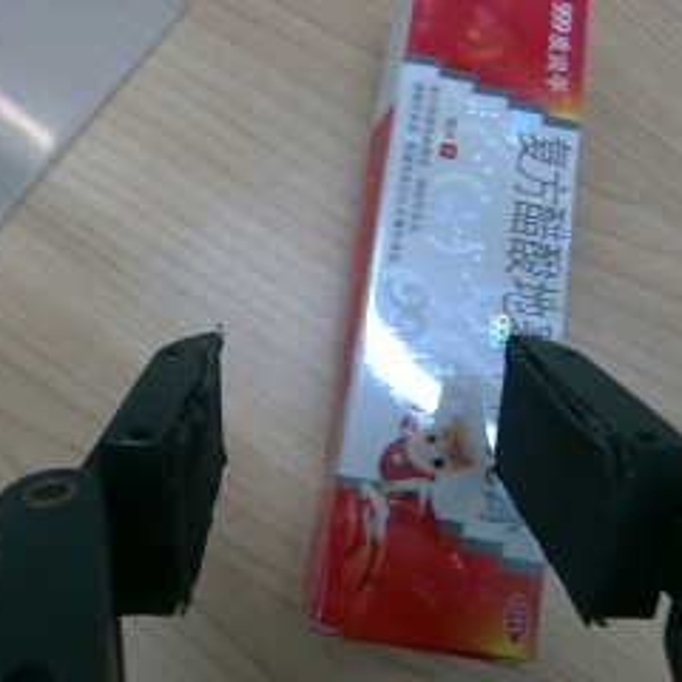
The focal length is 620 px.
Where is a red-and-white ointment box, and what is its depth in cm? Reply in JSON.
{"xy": [427, 561], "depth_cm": 11.1}
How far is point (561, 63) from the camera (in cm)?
13.2
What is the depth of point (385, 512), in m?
0.11
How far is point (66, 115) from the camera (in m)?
0.15
